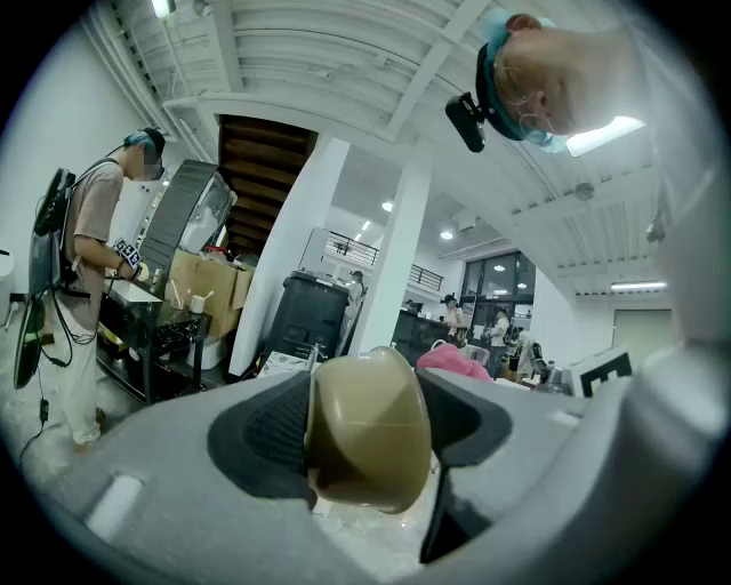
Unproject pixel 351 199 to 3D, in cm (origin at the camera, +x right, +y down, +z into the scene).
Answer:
(-54.7, -325.3, 575.2)

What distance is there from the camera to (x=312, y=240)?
258.8 centimetres

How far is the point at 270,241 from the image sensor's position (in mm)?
1183

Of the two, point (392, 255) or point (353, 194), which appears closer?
point (392, 255)

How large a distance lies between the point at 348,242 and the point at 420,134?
522.5 cm

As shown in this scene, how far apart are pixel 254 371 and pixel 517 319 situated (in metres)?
6.821

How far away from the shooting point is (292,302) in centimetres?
131.2

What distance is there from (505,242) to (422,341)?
6095 millimetres

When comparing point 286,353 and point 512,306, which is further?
point 512,306

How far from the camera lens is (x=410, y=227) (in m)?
1.259

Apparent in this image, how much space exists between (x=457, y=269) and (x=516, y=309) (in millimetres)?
2675

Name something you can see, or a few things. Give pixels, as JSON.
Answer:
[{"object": "bowl", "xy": [368, 430]}]

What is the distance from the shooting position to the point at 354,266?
638.5 cm

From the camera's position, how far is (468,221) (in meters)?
4.942

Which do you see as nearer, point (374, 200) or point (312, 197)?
point (312, 197)

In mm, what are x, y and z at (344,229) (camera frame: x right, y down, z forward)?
(-853, -2356, 6414)

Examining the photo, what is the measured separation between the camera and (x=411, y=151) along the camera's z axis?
1.361 m

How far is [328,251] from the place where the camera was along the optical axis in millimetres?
6158
